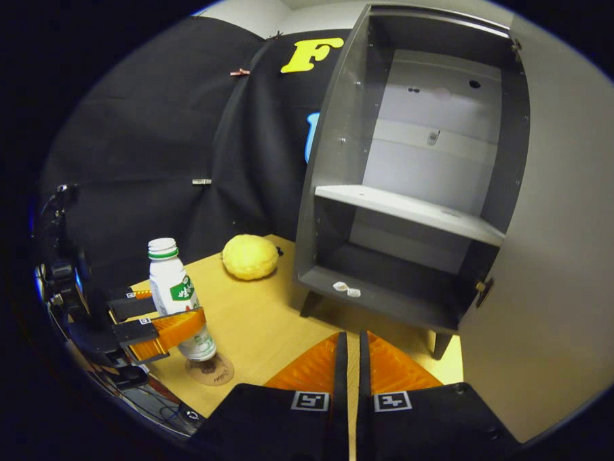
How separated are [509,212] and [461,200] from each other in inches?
7.99

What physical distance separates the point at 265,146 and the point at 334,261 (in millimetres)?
629

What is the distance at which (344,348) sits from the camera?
4.28 inches

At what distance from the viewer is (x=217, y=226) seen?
97.3cm

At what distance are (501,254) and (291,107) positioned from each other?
2.939ft

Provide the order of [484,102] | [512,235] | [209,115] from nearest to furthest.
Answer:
1. [512,235]
2. [484,102]
3. [209,115]

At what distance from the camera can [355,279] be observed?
440 millimetres

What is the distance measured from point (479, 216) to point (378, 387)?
548 millimetres

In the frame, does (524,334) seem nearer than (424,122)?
Yes

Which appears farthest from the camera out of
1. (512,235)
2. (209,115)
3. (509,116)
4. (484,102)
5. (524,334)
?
(209,115)

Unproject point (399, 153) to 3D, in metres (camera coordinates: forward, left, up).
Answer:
(0.498, -0.231, 0.233)

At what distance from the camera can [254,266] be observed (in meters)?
0.550

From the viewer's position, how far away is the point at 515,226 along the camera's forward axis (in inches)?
7.57

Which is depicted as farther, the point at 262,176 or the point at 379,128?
the point at 262,176

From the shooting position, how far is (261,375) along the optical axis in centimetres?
31.0

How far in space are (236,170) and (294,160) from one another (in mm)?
307

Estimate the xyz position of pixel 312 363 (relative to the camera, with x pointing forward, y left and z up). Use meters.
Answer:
(0.096, 0.001, -0.080)

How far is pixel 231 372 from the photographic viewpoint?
0.300 meters

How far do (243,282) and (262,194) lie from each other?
1.493 feet

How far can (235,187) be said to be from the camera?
928 mm

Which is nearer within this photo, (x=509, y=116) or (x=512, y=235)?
(x=512, y=235)

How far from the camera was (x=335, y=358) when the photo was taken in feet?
0.326

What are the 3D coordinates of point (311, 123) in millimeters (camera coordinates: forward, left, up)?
(736, 6, 461)
